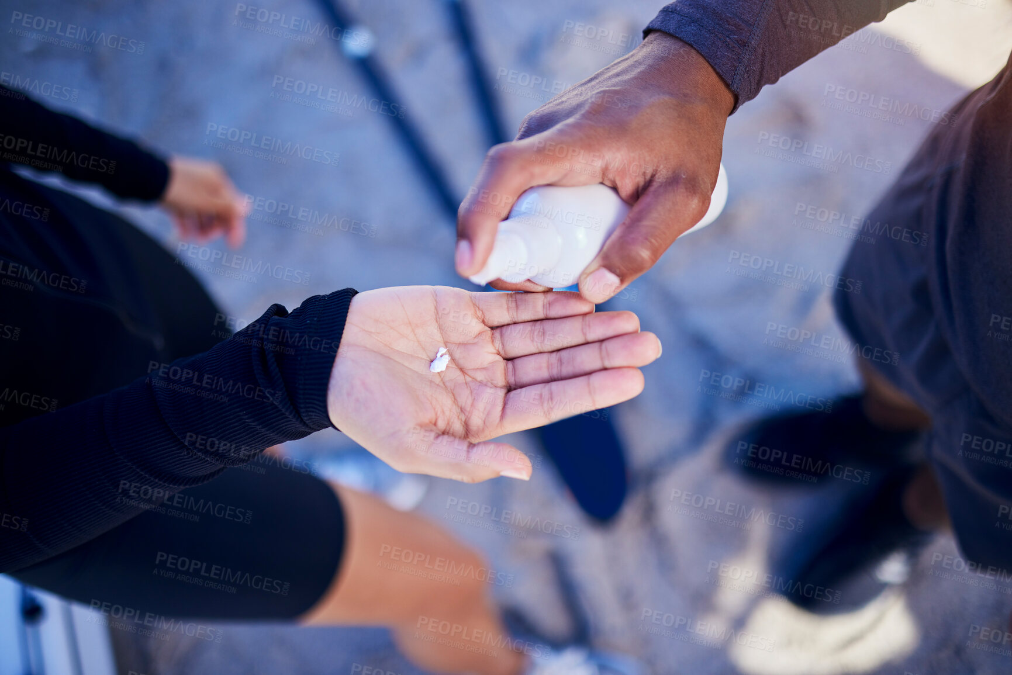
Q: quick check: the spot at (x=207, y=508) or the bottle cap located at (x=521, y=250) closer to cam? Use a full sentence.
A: Weighing the spot at (x=207, y=508) against the bottle cap located at (x=521, y=250) for camera distance, the nearer is the bottle cap located at (x=521, y=250).
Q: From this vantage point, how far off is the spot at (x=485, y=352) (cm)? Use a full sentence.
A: Seen from the camera, the spot at (x=485, y=352) lies at a depth of 36.4 centimetres.
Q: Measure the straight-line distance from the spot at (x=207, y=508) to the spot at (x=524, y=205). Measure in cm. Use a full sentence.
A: The Euclidean distance from the spot at (x=207, y=508) to the spot at (x=524, y=205) measures 25.6 centimetres.
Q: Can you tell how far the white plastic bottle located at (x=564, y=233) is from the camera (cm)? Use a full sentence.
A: From the lens, the white plastic bottle located at (x=564, y=233) is about 32.8 centimetres away.
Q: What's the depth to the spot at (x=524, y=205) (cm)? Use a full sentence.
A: The spot at (x=524, y=205) sits 33.0 centimetres from the camera.
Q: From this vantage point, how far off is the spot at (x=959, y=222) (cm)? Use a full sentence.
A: Looking through the camera, the spot at (x=959, y=222) is about 31.7 centimetres away.
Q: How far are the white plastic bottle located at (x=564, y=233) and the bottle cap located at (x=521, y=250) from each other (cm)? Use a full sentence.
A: Between the white plastic bottle located at (x=564, y=233) and the bottle cap located at (x=521, y=250), the distance is 2.9 centimetres.
